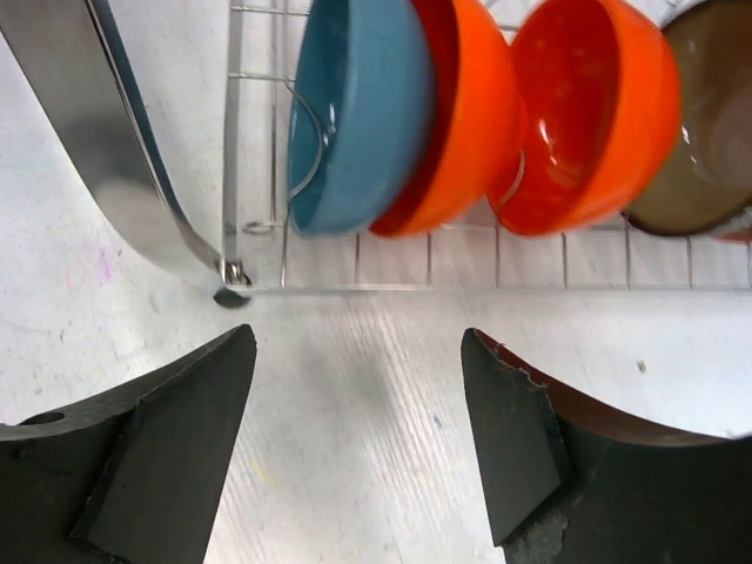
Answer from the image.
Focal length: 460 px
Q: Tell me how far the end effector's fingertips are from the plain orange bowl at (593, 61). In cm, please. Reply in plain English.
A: It measures 17.6cm.
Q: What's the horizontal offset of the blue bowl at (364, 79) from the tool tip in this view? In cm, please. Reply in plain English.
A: Estimate: 0.2cm to the right.
